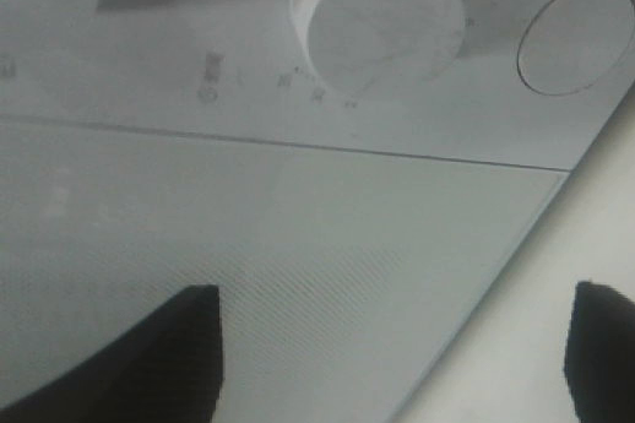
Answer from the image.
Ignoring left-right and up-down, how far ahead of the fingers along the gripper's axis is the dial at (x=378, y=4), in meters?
approximately 0.029 meters
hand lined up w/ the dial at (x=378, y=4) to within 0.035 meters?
no
